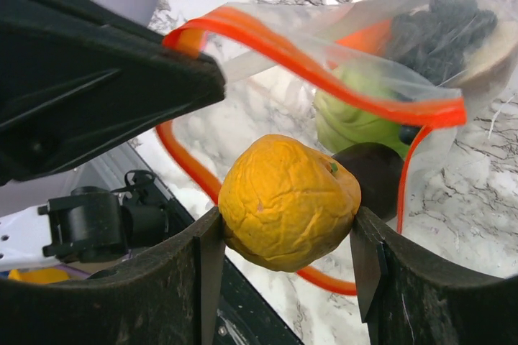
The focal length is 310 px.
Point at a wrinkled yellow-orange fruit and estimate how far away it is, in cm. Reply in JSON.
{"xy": [285, 198], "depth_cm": 11.1}
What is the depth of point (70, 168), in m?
0.119
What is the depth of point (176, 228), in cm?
45.4
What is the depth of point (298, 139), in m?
0.369
